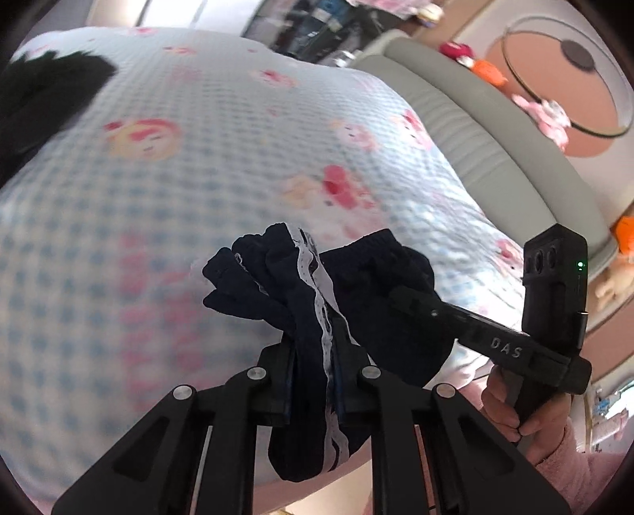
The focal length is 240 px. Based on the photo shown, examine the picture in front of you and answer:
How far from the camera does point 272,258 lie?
114mm

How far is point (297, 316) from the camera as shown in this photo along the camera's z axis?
9.9cm

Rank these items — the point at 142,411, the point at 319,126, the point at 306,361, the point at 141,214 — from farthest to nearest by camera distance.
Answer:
the point at 319,126 → the point at 141,214 → the point at 142,411 → the point at 306,361

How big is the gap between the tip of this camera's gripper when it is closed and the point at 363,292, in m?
0.055

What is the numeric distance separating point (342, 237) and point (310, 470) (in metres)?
0.288

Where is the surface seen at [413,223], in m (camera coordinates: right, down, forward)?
(0.203, -0.079, 0.450)

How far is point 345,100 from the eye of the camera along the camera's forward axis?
0.674 metres

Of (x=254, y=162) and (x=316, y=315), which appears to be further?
(x=254, y=162)

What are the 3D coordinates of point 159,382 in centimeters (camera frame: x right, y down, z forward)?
(-10.9, 8.6, 13.5)

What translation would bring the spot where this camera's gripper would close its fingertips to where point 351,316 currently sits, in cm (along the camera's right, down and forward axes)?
(2.6, 0.0, 2.5)

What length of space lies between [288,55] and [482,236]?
191.6 cm

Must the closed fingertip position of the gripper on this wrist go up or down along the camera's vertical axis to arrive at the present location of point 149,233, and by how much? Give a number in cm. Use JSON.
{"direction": "up", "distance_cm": 6.1}

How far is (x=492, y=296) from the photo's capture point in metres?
0.383

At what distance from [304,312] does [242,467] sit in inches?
2.61

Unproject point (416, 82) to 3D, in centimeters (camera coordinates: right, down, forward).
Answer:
(49.2, -83.9, 82.8)

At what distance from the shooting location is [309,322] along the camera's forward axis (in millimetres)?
97

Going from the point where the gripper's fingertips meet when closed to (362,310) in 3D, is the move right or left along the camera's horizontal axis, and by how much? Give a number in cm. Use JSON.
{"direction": "right", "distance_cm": 3.5}

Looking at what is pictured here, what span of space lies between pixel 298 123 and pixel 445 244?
1.355 feet

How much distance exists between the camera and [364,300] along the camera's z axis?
0.163 m

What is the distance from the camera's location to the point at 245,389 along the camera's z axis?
0.068 metres

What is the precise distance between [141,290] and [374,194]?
429 millimetres

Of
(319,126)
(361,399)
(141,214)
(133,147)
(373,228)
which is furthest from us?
(319,126)

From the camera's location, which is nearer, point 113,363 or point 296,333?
point 296,333

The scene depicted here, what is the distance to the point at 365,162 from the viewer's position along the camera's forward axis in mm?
532

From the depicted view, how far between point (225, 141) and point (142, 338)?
30.5 centimetres

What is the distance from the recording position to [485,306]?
0.368 m
